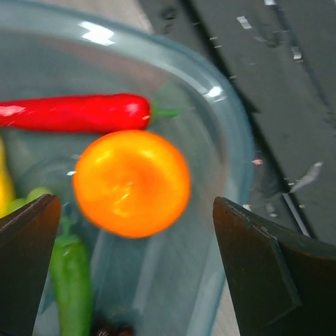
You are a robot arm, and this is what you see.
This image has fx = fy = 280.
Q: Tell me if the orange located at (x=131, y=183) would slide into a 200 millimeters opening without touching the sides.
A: Yes.
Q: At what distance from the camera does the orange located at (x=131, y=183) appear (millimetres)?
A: 185 millimeters.
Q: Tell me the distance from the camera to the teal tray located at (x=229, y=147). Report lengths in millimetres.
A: 242 millimeters.
